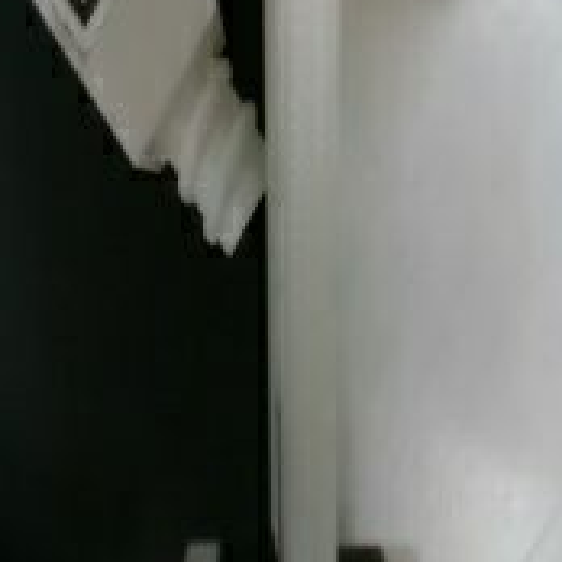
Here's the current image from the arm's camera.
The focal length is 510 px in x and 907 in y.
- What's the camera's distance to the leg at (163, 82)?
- Along the camera's viewing axis, the leg at (163, 82) is 12.5 centimeters out.
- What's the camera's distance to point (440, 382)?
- Along the camera's viewing axis, point (440, 382) is 13.6 centimeters out.
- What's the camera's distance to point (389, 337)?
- Along the camera's viewing axis, point (389, 337) is 13.3 centimeters out.
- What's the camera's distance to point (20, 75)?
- Along the camera's viewing axis, point (20, 75) is 15.1 centimeters out.
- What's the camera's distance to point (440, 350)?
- Along the camera's viewing axis, point (440, 350) is 13.5 centimeters out.
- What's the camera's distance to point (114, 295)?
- Along the camera's viewing axis, point (114, 295) is 15.5 centimeters out.
